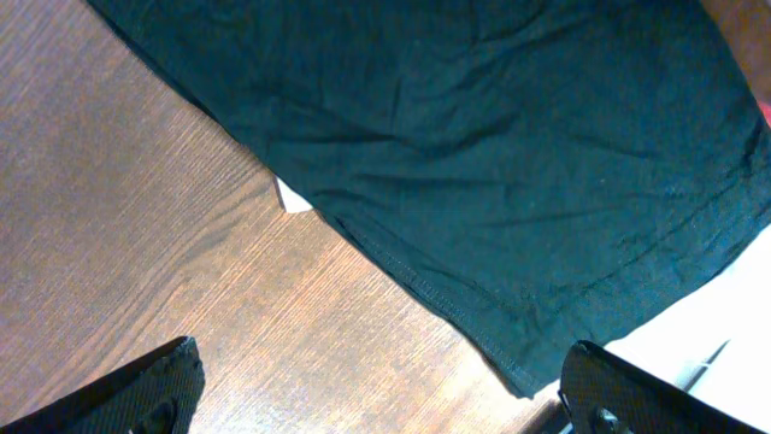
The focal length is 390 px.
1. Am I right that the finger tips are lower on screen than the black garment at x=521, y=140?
Yes.
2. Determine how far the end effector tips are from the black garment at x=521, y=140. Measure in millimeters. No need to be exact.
256 mm from the fingertips.
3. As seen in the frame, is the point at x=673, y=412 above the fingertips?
No.
